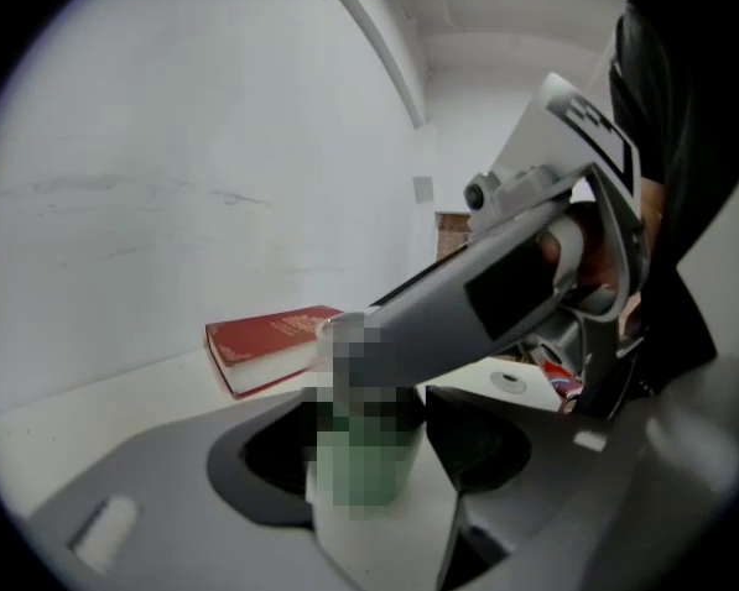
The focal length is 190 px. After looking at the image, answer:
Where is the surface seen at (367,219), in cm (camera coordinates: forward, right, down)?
(78.0, -1.0, -33.1)

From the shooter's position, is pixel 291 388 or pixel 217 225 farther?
pixel 217 225

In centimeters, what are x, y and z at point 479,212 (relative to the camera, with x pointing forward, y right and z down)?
(11.0, 7.4, -5.7)

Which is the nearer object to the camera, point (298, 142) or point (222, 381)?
point (222, 381)

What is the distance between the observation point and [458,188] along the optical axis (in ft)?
4.41

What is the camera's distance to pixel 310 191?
470 mm

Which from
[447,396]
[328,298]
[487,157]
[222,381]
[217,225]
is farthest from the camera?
[487,157]

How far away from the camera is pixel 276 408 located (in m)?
0.08

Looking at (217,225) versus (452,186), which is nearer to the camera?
(217,225)

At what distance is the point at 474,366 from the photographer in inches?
12.44

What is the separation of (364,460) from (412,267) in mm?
1551

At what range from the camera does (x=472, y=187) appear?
0.11 meters

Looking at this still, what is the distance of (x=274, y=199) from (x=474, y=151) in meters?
1.72

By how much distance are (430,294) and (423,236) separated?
5.206ft

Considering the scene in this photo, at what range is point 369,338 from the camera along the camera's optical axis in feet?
0.20

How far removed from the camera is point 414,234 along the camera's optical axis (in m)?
1.51

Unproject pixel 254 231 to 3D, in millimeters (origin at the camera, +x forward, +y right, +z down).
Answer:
(350, -244, -138)

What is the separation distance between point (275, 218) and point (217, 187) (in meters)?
0.15

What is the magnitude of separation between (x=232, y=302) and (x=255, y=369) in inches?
7.88

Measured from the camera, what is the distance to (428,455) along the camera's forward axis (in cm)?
14.4

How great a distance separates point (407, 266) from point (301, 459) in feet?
4.81

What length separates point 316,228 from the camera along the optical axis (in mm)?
520

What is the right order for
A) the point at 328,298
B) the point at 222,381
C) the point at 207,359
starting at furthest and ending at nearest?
1. the point at 328,298
2. the point at 207,359
3. the point at 222,381
